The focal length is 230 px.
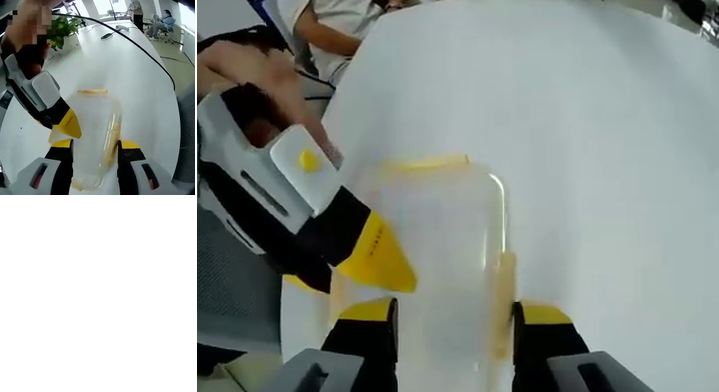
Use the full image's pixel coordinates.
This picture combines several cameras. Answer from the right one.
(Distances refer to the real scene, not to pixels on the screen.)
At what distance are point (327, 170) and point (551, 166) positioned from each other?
196 millimetres

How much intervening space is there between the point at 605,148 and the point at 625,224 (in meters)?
0.081

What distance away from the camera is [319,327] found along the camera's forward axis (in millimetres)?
198

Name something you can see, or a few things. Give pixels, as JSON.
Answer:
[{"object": "grey chair", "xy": [211, 285]}]

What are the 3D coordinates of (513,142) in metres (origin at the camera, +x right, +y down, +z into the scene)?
(0.056, -0.054, 0.227)

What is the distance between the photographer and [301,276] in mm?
120

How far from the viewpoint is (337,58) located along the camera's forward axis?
589mm

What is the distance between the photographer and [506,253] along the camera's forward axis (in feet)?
0.629

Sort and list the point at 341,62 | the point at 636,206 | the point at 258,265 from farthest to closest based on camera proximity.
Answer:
the point at 341,62 → the point at 258,265 → the point at 636,206

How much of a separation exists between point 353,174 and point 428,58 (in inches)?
8.02

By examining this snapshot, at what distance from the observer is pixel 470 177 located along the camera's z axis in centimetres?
22.3

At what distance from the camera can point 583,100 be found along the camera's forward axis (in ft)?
0.752

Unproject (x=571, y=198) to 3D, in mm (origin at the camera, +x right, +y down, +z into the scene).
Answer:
(104, 2, 196)

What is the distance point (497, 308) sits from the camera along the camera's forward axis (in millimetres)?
176

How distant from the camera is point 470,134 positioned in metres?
0.239

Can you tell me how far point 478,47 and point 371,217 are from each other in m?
0.314

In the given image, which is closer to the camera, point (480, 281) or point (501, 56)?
point (480, 281)

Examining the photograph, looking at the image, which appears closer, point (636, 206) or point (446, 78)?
point (636, 206)
